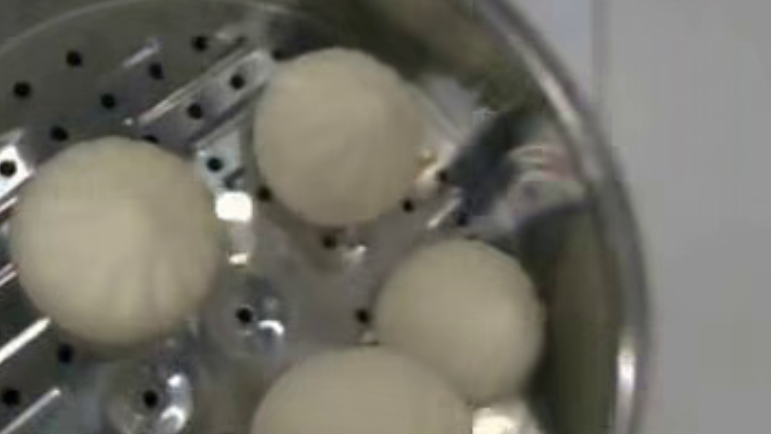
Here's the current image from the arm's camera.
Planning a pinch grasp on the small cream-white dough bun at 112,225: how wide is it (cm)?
6.9
